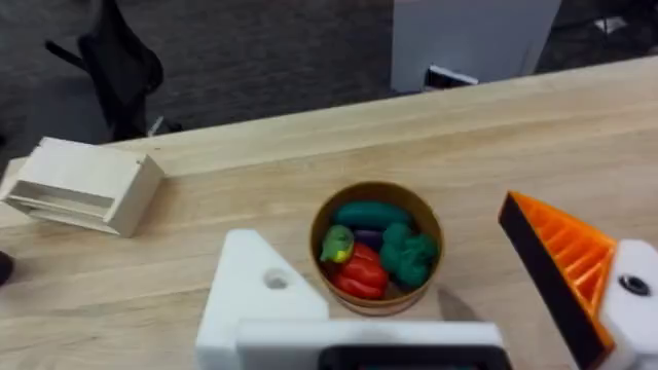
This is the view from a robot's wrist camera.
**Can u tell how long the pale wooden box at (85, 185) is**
19.5 centimeters

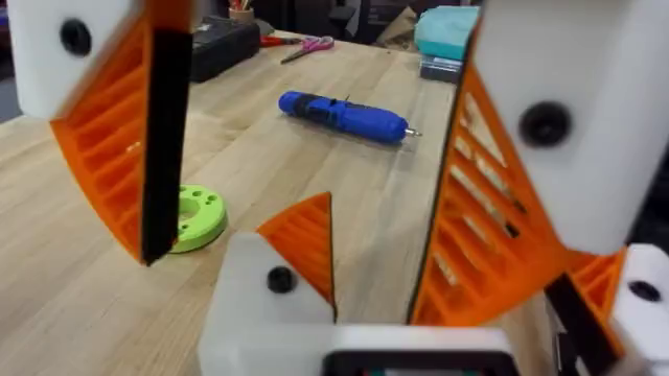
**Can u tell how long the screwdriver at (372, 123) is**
23.1 centimeters

